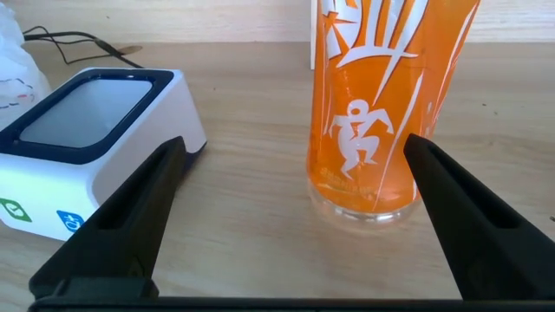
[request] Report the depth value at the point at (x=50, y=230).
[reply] approximately 173 millimeters
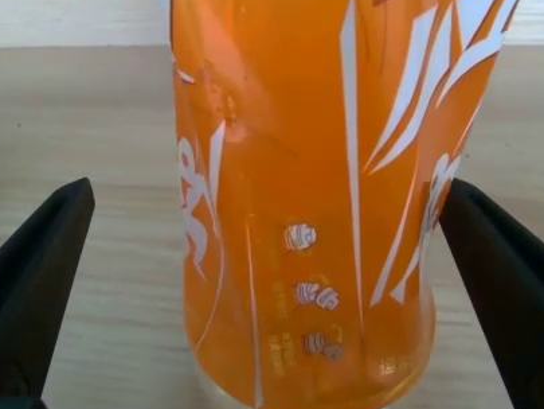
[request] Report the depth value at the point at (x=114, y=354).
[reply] approximately 145 millimeters
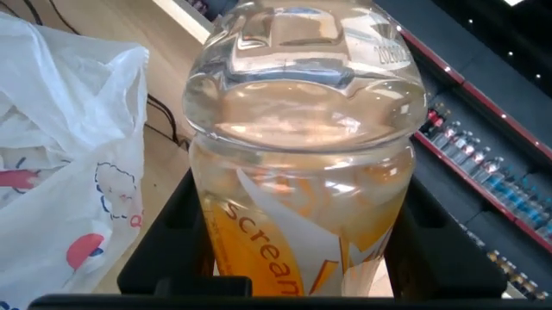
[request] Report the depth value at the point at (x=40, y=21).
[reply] approximately 427 millimeters
